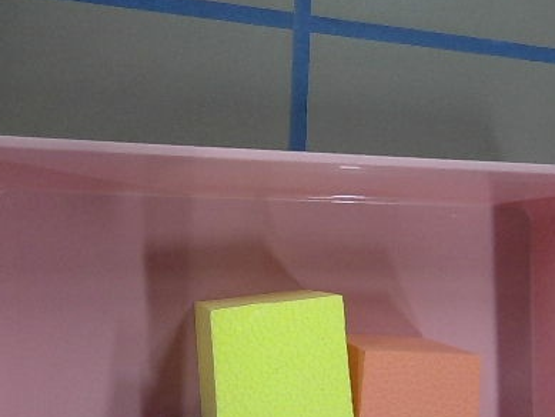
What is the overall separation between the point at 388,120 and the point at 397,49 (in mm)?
42

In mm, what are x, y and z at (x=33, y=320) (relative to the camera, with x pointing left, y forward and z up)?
(111, 312, -51)

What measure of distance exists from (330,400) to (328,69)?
0.181 meters

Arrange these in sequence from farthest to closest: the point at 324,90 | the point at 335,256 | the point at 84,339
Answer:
the point at 324,90, the point at 335,256, the point at 84,339

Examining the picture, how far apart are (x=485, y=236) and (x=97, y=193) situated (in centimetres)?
20.1

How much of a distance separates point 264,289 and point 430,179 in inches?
3.92

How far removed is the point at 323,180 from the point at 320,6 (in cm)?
12.5

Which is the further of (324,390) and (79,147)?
(324,390)

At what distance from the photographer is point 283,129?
355 millimetres

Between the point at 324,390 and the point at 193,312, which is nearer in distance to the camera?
the point at 324,390

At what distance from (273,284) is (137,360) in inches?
2.86

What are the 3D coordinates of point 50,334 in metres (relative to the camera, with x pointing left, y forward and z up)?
(0.104, 0.313, -0.058)

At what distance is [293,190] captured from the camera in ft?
1.042

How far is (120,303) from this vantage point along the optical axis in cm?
31.8

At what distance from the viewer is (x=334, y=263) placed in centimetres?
33.7

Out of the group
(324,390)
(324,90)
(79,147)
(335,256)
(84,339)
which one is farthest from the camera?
(324,90)

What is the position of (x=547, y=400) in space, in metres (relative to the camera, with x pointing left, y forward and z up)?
(-0.143, 0.347, -0.102)

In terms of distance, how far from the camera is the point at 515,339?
13.93 inches

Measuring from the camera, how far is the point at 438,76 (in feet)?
1.226

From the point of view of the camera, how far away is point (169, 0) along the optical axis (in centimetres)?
35.4

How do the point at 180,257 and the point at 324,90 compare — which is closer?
the point at 180,257

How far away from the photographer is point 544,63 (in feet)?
1.251

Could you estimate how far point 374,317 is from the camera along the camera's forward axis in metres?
0.340
